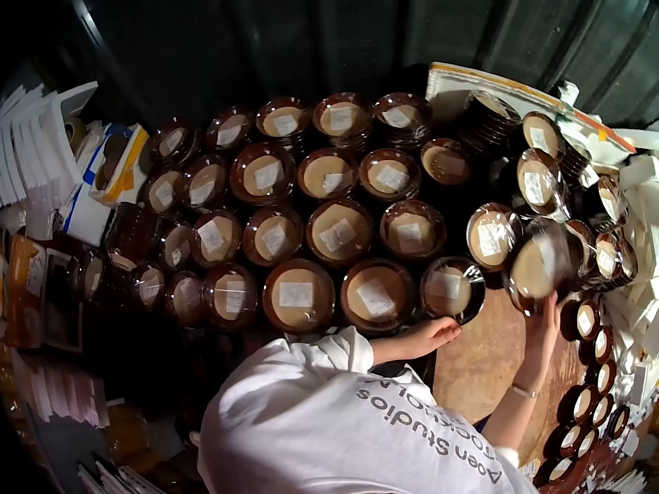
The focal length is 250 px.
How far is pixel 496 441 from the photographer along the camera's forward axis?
0.249 m

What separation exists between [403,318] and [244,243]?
375 mm

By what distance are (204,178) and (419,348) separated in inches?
23.43

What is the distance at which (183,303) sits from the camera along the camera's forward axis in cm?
54.5

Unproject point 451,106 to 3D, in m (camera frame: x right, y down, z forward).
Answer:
(0.327, -0.395, 0.565)

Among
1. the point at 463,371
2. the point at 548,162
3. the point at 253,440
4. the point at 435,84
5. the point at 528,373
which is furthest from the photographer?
the point at 463,371

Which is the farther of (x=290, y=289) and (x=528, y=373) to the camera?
(x=290, y=289)

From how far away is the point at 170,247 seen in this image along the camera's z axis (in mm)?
606

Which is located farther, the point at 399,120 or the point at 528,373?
the point at 399,120

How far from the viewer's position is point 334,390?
22.3 cm

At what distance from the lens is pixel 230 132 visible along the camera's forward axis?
23.42 inches

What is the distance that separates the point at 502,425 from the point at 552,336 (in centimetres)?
16.7

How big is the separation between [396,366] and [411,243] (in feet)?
0.861

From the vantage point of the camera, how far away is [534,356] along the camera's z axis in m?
0.265

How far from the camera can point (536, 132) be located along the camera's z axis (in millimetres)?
434

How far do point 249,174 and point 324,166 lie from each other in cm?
18.1

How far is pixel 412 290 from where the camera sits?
457 mm

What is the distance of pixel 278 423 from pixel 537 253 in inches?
15.07

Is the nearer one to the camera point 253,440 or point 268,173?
point 253,440

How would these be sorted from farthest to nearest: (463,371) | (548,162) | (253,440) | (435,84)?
(463,371) → (435,84) → (548,162) → (253,440)

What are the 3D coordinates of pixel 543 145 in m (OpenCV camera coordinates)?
(0.536, -0.268, 0.431)

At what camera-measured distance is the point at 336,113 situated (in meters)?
0.564

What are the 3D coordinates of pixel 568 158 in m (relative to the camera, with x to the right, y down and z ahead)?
(0.628, -0.245, 0.412)
